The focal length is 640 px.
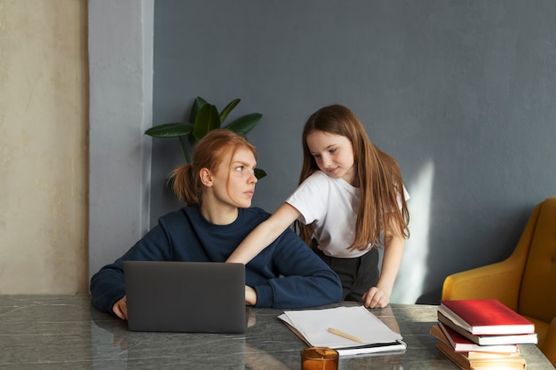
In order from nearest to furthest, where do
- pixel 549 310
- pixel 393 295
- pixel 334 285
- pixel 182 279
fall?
1. pixel 182 279
2. pixel 334 285
3. pixel 549 310
4. pixel 393 295

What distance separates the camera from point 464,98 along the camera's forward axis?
3303 millimetres

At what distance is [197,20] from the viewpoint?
11.2 feet

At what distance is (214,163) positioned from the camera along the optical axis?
2.04m

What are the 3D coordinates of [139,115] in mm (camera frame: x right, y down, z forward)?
(-711, -357, 3303)

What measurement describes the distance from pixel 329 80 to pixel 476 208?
3.32 feet

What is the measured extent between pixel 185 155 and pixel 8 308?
162 centimetres

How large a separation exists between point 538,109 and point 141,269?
2.44m

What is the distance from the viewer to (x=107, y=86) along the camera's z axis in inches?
130

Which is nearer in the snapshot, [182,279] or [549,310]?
[182,279]

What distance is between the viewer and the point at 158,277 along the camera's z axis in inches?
59.4

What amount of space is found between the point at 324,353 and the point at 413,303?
225 cm

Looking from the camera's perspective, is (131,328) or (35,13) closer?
(131,328)

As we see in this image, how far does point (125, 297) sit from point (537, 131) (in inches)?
93.6

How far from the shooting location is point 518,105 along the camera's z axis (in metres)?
3.25

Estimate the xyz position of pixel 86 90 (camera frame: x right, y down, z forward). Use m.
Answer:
(-1.03, -0.51, 3.44)

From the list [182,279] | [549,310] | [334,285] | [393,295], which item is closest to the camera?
[182,279]

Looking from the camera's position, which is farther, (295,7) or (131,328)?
(295,7)

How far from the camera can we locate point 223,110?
3275 mm

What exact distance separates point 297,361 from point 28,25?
2.72 meters

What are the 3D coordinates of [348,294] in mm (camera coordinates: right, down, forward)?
(283, 438, 2574)

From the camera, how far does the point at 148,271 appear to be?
1.51 metres

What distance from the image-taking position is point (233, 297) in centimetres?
151
